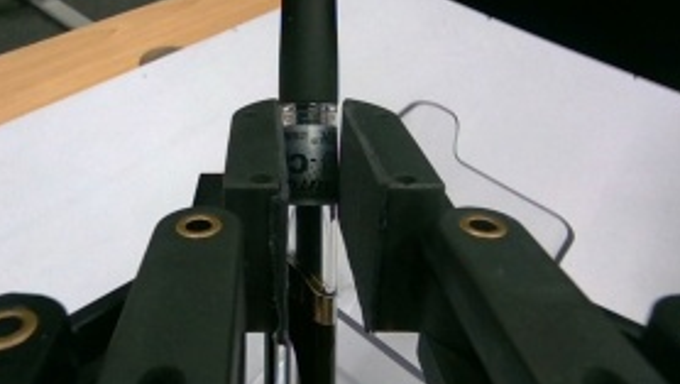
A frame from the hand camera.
Q1. Which is further off, the point at <165, 121> or the point at <353, 55>?
A1. The point at <353, 55>, it's more distant.

Q2. Can you tell how far the point at <387, 194> is from the camera, in inches? No need to be exact.
A2. Its depth is about 3 inches.

Q3. Depth estimate for the point at <409, 69>, please. (in inches) No need to be exact.
A3. The point at <409, 69> sits about 16 inches away.

Q4. From where the camera is, is the point at <67, 128> the more distant one compared to the point at <343, 57>?
A4. no

Q5. Range to the point at <194, 179>, in inches? No need to be exact.
A5. That's 11 inches.

